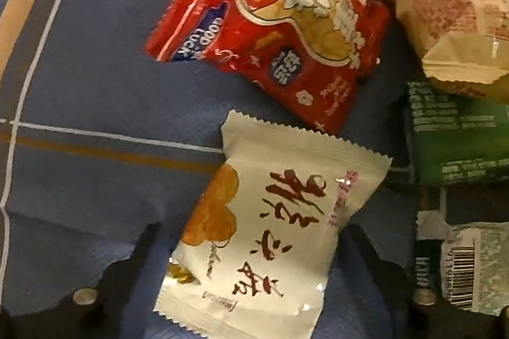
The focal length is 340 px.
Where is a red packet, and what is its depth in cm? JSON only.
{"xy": [247, 13], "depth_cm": 10.2}
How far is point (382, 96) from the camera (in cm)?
13.8
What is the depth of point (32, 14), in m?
0.15
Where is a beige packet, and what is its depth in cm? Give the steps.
Position in the image: (247, 276)
Endpoints: (195, 209), (330, 263)
Span in pixels = sqrt((330 - 195)^2 + (263 - 209)^2) = 145 px
Physical span ≈ 5.1 cm
Distance = focal length * physical span / span in pixels = 340 * 5.1 / 145 = 12.0 cm
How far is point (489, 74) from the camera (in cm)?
7.9
